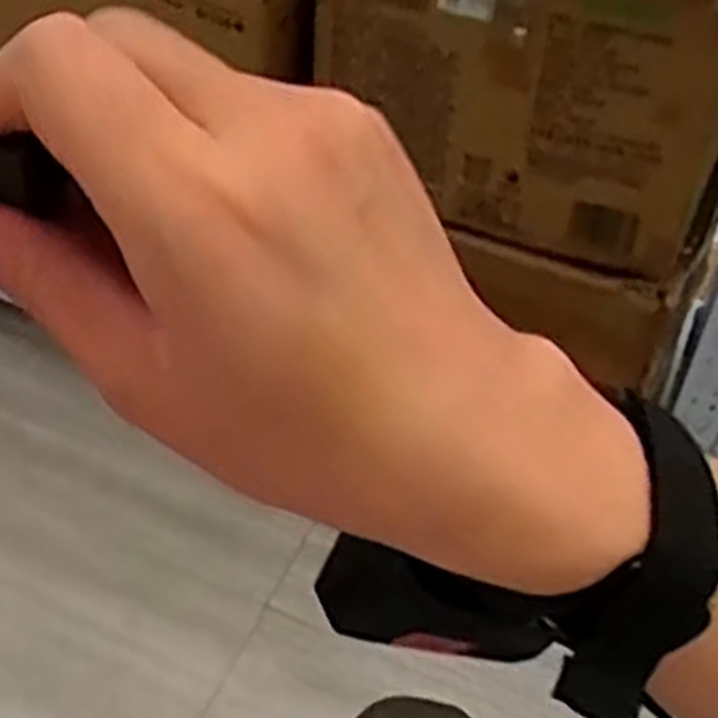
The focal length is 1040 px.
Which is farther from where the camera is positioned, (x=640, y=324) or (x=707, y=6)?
(x=640, y=324)

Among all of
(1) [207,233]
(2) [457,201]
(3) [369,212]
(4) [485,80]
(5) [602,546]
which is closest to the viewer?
(1) [207,233]

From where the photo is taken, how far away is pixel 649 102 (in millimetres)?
863

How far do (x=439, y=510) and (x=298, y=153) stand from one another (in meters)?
0.078

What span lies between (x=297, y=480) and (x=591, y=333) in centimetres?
86.8

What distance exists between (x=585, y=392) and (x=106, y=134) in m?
0.126

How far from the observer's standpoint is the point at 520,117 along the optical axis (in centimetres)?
95.2

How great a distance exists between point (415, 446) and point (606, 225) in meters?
0.823

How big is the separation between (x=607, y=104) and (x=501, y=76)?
95mm

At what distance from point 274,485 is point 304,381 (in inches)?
1.30

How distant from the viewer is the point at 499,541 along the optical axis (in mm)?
222

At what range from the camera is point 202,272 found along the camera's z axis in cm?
17.7

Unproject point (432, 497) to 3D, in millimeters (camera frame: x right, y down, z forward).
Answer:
(15, 27, 209)

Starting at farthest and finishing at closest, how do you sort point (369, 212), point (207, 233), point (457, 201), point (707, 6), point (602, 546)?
point (457, 201) → point (707, 6) → point (602, 546) → point (369, 212) → point (207, 233)

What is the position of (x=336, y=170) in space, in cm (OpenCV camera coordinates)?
(-0.4, -3.4, 18.8)

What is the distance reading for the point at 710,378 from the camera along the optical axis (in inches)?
41.48

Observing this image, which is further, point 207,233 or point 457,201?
point 457,201

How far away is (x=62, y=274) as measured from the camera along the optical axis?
0.672ft

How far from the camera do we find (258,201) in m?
0.178

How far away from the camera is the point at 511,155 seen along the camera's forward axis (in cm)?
97.3

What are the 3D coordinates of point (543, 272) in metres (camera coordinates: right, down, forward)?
(0.179, -0.084, 1.017)

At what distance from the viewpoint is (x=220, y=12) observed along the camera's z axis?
95.3 centimetres

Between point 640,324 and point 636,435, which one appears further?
point 640,324
